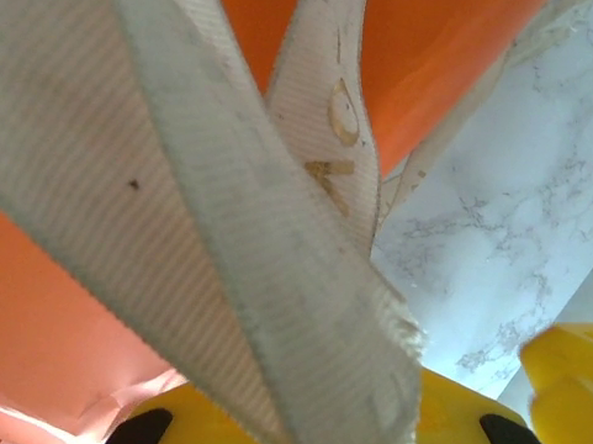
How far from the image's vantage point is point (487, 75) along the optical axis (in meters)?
0.225

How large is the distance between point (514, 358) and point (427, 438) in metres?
0.524

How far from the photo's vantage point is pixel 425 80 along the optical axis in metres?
0.151

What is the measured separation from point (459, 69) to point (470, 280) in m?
0.217

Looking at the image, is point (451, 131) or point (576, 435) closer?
point (576, 435)

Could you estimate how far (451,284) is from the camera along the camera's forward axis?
0.326 metres

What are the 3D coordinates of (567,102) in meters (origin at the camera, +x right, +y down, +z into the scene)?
(0.166, -0.073, 0.283)

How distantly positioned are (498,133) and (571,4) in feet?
0.237

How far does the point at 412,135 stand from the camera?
6.60 inches

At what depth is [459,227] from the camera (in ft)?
0.950

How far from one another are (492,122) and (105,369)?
0.701 ft

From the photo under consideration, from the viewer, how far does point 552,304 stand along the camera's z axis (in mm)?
492

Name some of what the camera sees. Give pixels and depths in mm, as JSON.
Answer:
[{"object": "orange paper", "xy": [483, 16], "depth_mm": 149}]

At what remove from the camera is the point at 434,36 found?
144 mm

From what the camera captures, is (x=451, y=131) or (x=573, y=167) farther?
(x=573, y=167)

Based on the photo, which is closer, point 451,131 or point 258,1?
point 258,1

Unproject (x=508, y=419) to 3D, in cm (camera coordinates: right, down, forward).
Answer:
(2.8, 2.6, 6.2)

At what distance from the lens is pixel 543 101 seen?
267 millimetres
